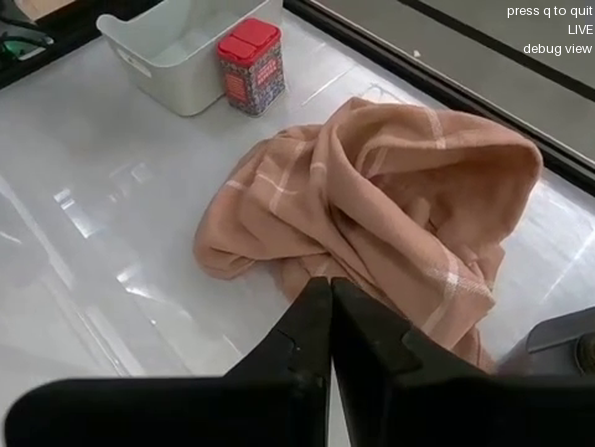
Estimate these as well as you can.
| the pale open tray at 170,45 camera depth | 55.3 centimetres |
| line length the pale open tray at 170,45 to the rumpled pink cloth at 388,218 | 44.0 centimetres |
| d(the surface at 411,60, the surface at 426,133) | 25.9 centimetres |
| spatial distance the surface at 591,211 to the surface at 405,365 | 44.0 centimetres |
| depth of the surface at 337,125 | 29.5 centimetres |
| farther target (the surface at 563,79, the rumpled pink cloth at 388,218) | the surface at 563,79 |
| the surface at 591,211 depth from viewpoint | 40.0 centimetres |
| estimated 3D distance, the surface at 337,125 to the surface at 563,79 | 190.9 centimetres |
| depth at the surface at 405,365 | 6.1 centimetres |
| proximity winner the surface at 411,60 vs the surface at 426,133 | the surface at 426,133 |
